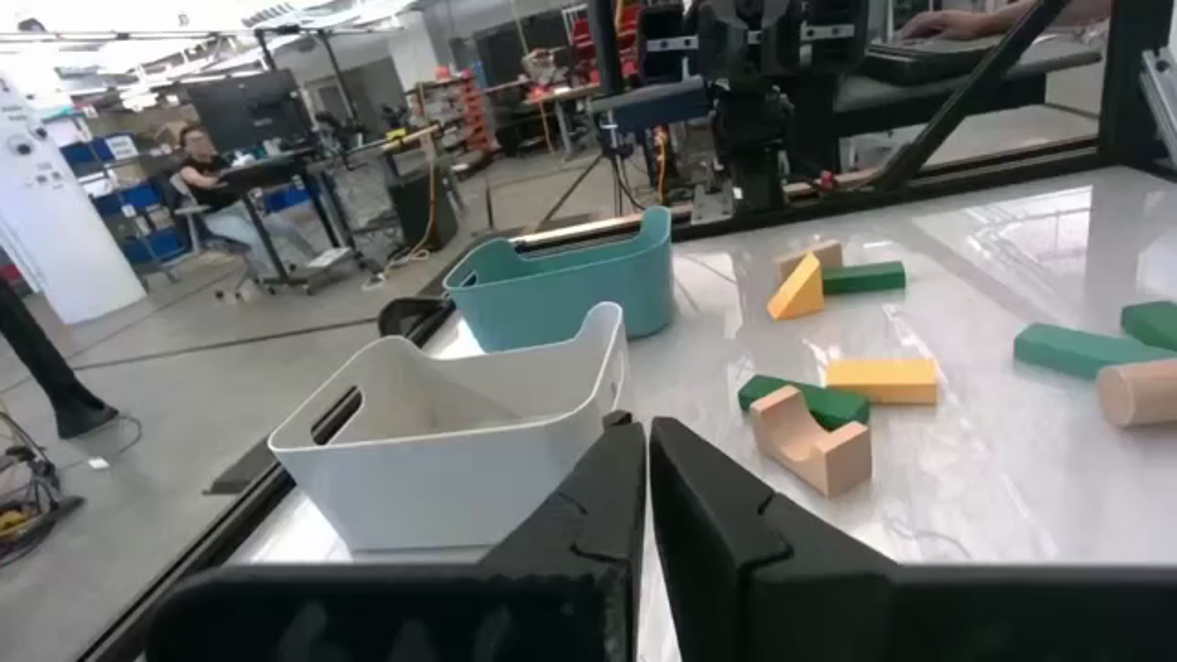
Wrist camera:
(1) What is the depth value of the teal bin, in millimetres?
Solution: Looks like 539 millimetres.
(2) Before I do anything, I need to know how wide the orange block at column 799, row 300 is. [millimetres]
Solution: Something like 36 millimetres.
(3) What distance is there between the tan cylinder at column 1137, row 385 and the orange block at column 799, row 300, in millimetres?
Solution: Estimated: 210 millimetres.
